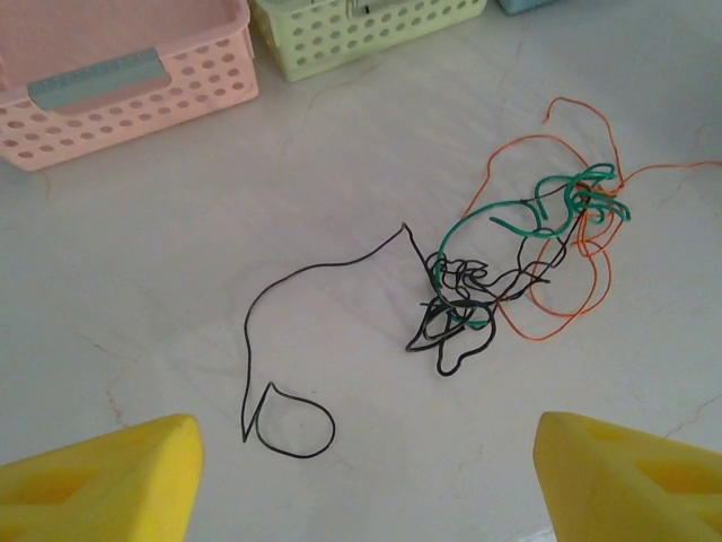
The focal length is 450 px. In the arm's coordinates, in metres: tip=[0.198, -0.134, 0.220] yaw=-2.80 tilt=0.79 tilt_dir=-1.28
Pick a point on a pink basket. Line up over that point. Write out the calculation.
Pink basket: at (170, 92)
Going straight down, the gripper lands at: (354, 429)
Error right in the image ~ -0.130 m
Error up in the image ~ 0.228 m
Image right, in the arm's axes = (cos(yaw), sin(yaw)) = (cos(-2.80), sin(-2.80)) = (-0.942, -0.335)
Image up, in the arm's axes = (-sin(yaw), cos(yaw)) = (0.335, -0.942)
Move = error right * image right + error up * image up = -0.130 * (-0.942, -0.335) + 0.228 * (0.335, -0.942) = (0.199, -0.171) m
New position = tip + move = (0.198, -0.134) + (0.199, -0.171) = (0.397, -0.305) m
Length of the move = sqrt(0.199**2 + (-0.171)**2) = 0.262 m
Lined up before moving (within 0.02 m)? 0.262 >= 0.02, so no
